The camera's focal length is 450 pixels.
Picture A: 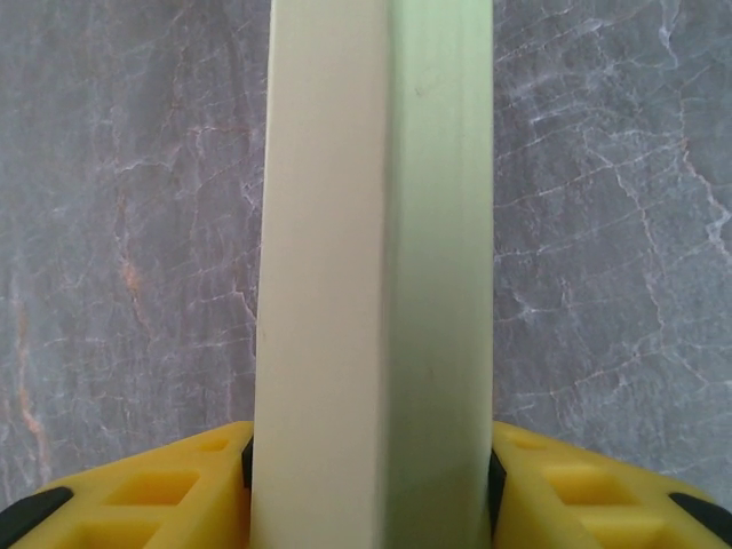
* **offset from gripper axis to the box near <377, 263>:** Right by 0.1 centimeters, up by 4.4 centimeters.
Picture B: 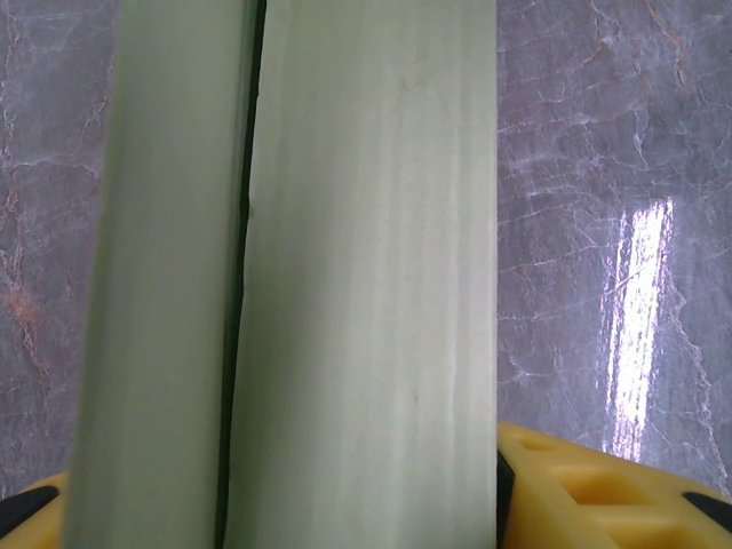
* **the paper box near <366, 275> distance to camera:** 6.7 centimeters.
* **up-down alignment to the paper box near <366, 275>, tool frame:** Up by 4.3 centimeters.
